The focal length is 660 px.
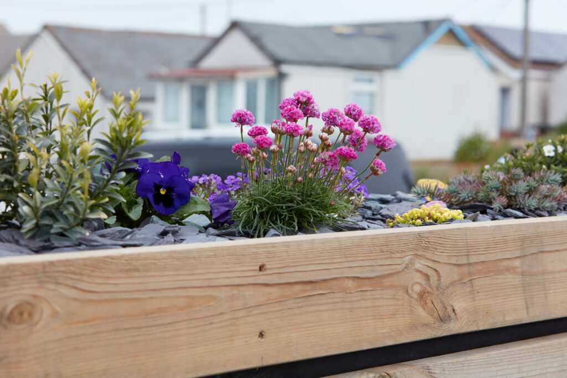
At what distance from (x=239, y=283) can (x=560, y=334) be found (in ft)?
3.70

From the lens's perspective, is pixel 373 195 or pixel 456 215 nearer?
pixel 456 215

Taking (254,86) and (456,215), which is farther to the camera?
(254,86)

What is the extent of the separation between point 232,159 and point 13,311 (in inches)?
175

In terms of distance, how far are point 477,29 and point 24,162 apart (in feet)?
126

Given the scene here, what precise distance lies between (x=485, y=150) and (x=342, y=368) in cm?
2168

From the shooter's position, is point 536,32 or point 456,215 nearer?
point 456,215

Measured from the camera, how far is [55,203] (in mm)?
1547

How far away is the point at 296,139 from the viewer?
4953 mm

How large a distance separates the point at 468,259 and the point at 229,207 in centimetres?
73

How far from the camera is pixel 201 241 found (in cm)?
173

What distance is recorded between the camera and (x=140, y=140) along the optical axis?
1562 millimetres

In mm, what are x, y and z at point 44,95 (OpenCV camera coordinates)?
(-642, -251, 1779)

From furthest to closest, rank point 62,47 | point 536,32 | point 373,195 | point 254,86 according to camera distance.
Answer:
point 536,32 → point 62,47 → point 254,86 → point 373,195

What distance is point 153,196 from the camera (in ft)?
6.29

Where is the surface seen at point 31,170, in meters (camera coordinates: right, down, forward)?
(-0.62, -0.05, 1.64)

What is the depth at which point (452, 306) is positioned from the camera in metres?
1.79

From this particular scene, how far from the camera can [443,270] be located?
5.79 ft

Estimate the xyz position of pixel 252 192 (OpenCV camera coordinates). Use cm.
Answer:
(-9, 1, 201)

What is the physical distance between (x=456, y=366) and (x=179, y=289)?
85 cm

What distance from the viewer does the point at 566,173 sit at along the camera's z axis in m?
2.86

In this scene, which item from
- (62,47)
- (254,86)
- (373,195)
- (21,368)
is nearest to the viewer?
(21,368)

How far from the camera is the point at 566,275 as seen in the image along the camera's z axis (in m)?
1.98
